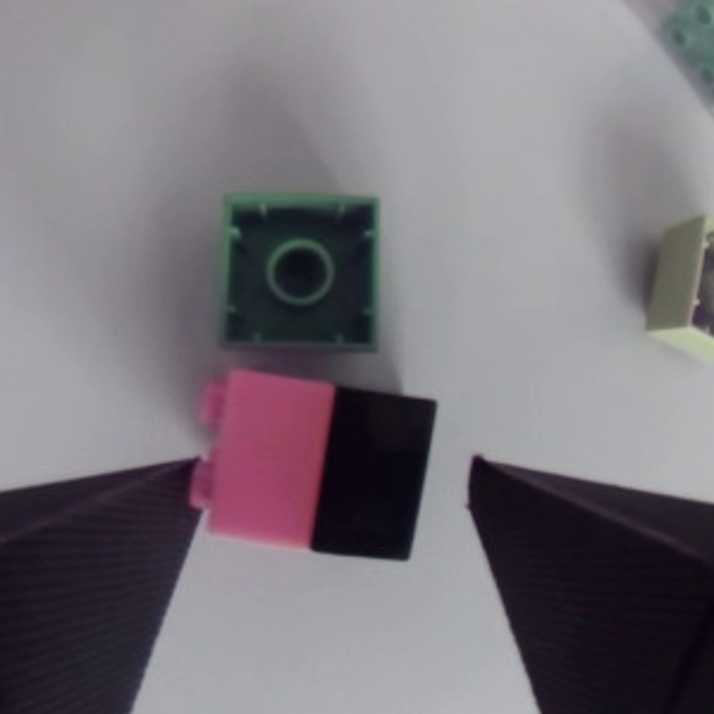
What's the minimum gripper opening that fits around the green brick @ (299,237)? 1.2 inches.
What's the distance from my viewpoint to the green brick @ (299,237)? 4.4 inches.
